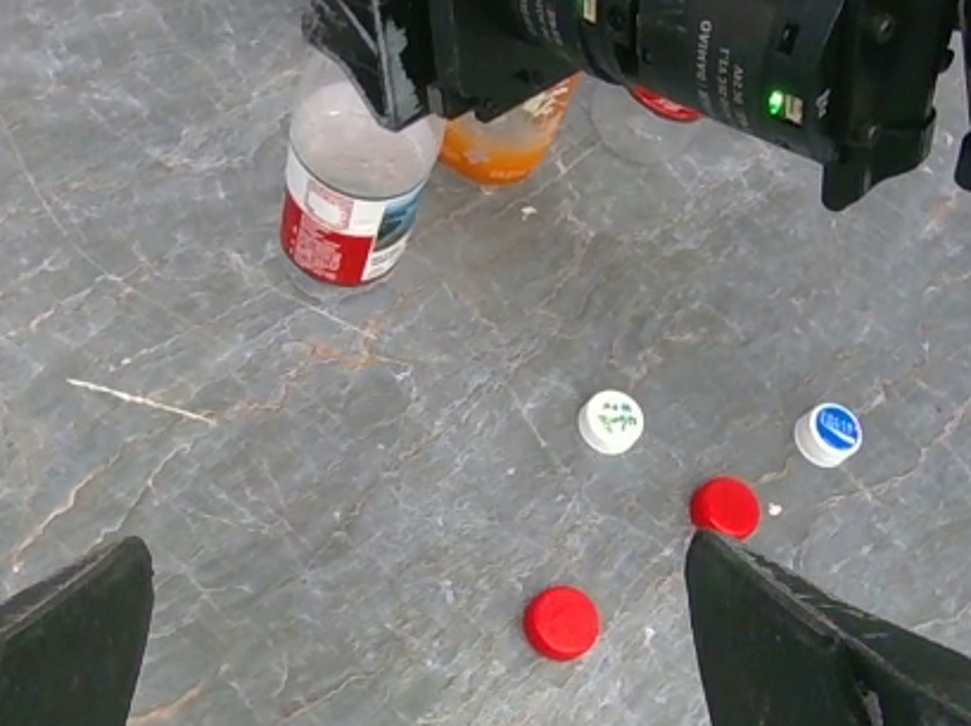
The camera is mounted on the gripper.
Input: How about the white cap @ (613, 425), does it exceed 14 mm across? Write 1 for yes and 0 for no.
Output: 1
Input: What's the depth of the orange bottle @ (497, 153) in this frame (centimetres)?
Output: 47.5 cm
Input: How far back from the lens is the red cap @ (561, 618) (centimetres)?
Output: 40.5 cm
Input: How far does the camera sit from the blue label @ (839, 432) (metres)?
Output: 0.471 m
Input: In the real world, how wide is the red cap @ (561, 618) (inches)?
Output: 1.3 in
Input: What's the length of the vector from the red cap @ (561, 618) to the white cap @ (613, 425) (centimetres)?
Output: 10.1 cm
